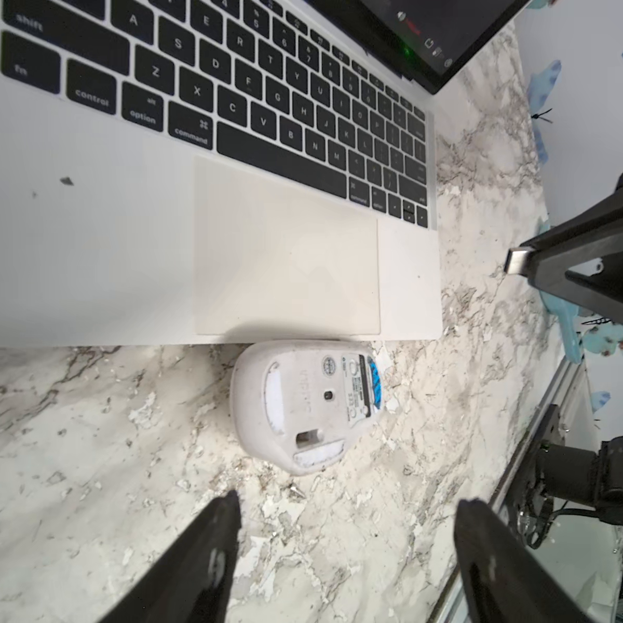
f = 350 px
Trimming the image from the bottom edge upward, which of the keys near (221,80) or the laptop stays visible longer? The keys
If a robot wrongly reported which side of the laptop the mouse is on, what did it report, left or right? Left
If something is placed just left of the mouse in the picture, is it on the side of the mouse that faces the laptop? Yes
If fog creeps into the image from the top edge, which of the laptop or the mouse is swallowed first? The laptop
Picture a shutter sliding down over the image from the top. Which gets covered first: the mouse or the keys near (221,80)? The keys
